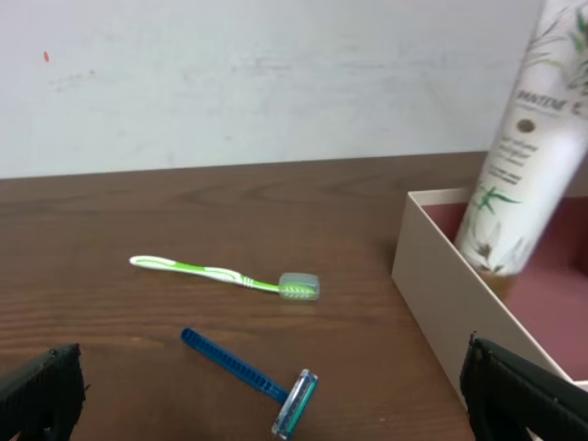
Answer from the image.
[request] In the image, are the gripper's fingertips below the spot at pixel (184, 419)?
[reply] No.
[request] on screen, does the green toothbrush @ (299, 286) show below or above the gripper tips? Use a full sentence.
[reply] In the shot, the green toothbrush @ (299, 286) is above the gripper tips.
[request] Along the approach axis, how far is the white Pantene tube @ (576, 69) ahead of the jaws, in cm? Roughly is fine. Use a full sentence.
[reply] The forward distance from the fingertips along the tool axis to the white Pantene tube @ (576, 69) is 17 cm.
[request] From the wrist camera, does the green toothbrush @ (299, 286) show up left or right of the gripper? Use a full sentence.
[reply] Measured against the claw, the green toothbrush @ (299, 286) lies right.
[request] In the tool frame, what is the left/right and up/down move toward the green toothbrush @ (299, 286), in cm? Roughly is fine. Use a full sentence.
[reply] Aligning the claw with the green toothbrush @ (299, 286) in the gripper's frame takes 3 cm right and 14 cm down.
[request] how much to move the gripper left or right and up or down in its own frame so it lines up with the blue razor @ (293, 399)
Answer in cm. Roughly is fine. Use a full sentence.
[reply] To line the gripper up with the blue razor @ (293, 399) in its own frame, it should move 2 cm right and 15 cm down.
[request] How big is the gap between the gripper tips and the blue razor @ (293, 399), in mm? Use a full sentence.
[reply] Distance from the claw tips to the blue razor @ (293, 399) is estimated at 184 mm.
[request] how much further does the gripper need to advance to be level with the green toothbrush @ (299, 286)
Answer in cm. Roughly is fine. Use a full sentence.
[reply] The forward offset of the green toothbrush @ (299, 286) from the gripper's fingertips along the gripper's axis is 22 cm.
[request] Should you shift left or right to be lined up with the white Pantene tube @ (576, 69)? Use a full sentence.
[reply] The white Pantene tube @ (576, 69) lies to the gripper's right.
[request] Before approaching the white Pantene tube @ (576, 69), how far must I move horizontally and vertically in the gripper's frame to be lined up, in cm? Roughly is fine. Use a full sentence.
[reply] Aligning the claw with the white Pantene tube @ (576, 69) in gripper coordinates takes 18 cm right and 5 cm up.
